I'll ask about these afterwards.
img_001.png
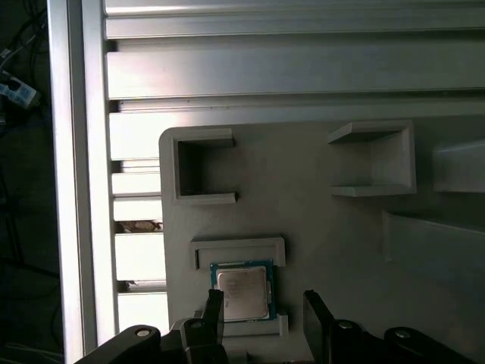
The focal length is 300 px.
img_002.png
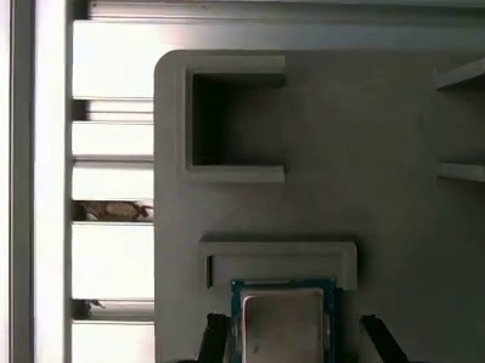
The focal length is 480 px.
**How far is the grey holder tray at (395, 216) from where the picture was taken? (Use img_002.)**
Approximately 7.2 inches.

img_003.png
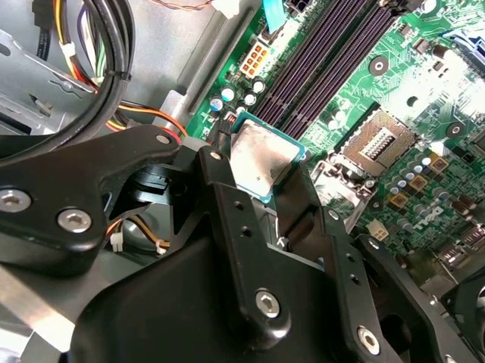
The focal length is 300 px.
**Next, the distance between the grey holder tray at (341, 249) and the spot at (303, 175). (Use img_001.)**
About 2.1 inches, straight-line.

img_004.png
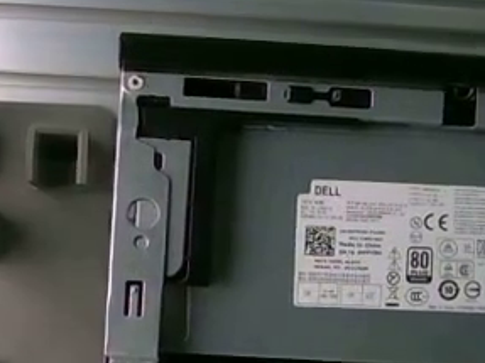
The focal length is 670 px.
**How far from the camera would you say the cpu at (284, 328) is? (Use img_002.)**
I'd say 6.9 inches.

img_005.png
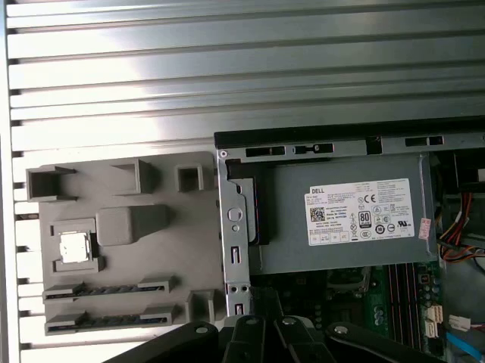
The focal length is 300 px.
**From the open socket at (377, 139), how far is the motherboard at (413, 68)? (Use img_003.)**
They're about 1.9 inches apart.

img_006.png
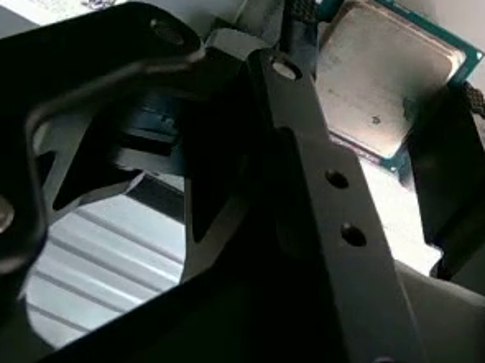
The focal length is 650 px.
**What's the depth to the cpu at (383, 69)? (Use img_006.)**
Looks like 5.6 inches.

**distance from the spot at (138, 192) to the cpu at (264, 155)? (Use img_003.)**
I'd say 2.6 inches.

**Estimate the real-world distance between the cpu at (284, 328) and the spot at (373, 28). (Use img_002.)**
About 4.7 inches.

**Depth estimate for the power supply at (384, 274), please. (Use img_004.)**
The depth is 9.0 inches.

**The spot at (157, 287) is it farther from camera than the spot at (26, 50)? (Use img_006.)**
Yep

